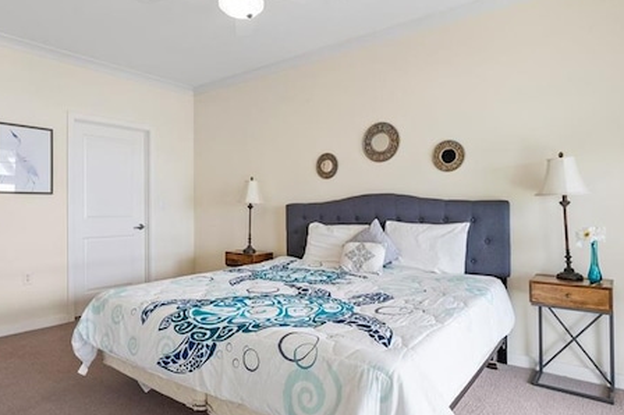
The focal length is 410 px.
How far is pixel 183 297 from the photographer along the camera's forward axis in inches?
85.6

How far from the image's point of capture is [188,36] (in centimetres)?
360

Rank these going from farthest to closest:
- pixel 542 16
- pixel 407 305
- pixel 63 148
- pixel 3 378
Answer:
pixel 63 148
pixel 542 16
pixel 3 378
pixel 407 305

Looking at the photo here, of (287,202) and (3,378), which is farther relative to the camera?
(287,202)

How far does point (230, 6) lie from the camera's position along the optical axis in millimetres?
2276

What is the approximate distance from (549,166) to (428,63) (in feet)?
4.26

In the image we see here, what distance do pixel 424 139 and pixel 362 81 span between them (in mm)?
817

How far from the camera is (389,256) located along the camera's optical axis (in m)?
3.21

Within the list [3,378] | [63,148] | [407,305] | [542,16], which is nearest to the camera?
[407,305]

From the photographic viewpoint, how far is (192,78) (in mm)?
4768

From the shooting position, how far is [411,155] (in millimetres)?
3593

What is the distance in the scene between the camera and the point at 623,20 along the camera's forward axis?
282cm

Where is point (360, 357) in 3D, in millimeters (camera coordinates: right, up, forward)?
(158, -511, 1421)

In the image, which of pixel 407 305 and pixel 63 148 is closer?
pixel 407 305

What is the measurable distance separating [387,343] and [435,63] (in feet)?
8.68

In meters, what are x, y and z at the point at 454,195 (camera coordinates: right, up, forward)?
(1.11, 0.09, 3.39)

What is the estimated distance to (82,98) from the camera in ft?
13.3

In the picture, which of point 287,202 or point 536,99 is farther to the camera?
point 287,202

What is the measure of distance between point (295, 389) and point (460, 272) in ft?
6.42

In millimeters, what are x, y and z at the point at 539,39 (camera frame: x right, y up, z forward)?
(1576, 1173, 3071)

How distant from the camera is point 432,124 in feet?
11.5

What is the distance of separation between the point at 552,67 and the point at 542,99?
0.22 metres

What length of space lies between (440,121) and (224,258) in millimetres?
2722
